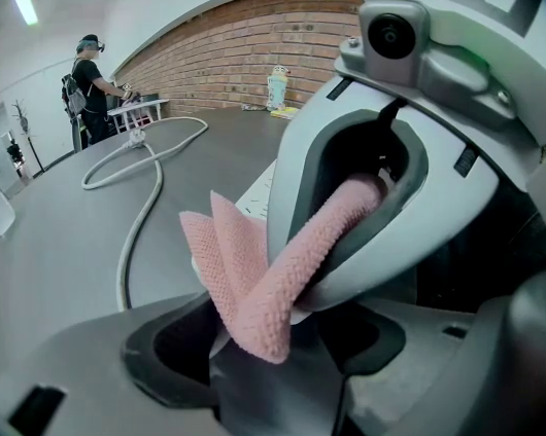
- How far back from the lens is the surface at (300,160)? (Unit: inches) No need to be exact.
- about 3 in
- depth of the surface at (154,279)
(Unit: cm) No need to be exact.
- about 10 cm
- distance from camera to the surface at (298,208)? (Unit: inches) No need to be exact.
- about 3 in
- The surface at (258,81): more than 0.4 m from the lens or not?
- yes
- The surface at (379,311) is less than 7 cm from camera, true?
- yes
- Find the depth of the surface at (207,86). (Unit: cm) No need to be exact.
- about 92 cm
